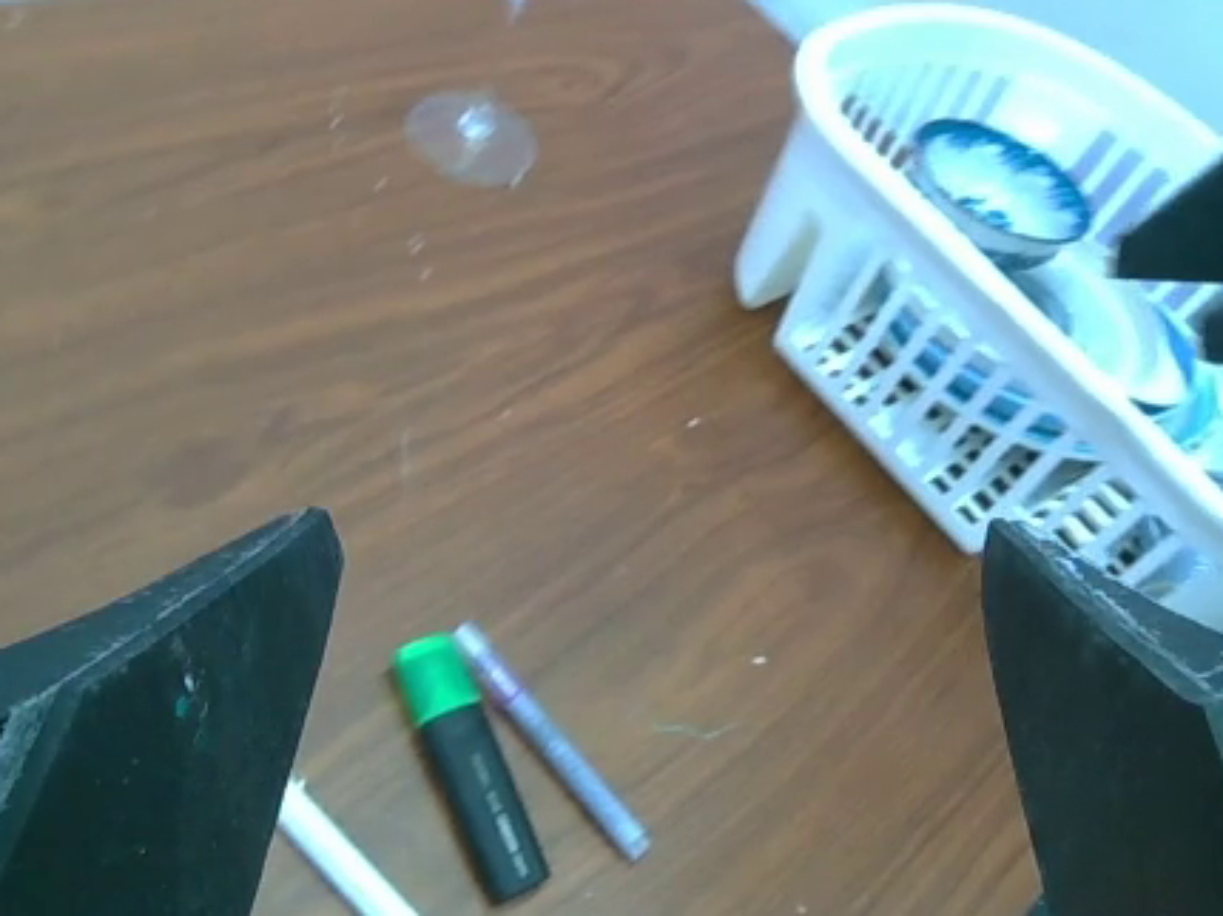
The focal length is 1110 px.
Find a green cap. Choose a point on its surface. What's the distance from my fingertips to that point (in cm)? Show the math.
Where the fingertips would meet: pixel (653, 540), depth: about 14.8 cm
Green cap: pixel (433, 675), depth: about 44.5 cm
Ahead = object depth - fingertip depth = 44.5 - 14.8 = 29.7 cm
Right of the fingertips: about -10.5 cm
Down from the fingertips: about 10.4 cm
Straight-line distance = sqrt(ahead^2 + right^2 + down^2) = sqrt(29.7^2 + (-10.5)^2 + 10.4^2) = 33.2 cm
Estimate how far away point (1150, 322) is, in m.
0.706
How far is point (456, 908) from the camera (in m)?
0.409
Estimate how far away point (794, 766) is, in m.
0.502
